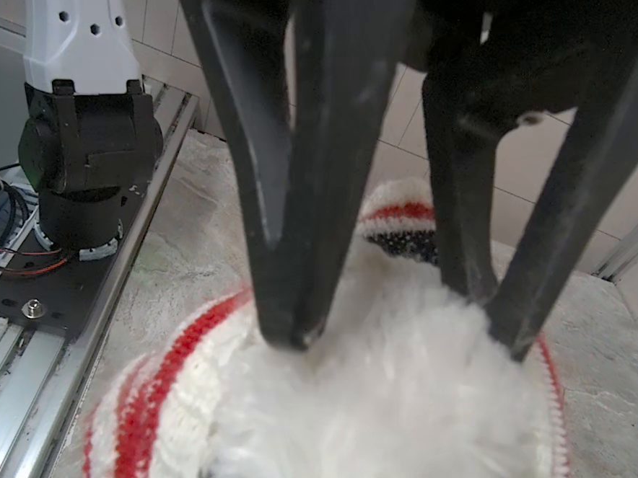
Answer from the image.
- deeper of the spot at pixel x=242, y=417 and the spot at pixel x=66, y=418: The spot at pixel x=66, y=418.
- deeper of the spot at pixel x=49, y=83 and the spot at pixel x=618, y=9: The spot at pixel x=49, y=83.
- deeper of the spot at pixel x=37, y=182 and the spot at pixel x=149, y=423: The spot at pixel x=37, y=182.
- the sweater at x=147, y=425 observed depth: 83 mm.
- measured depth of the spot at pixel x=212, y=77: 95 mm.
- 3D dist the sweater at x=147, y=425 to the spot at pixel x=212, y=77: 60 mm.
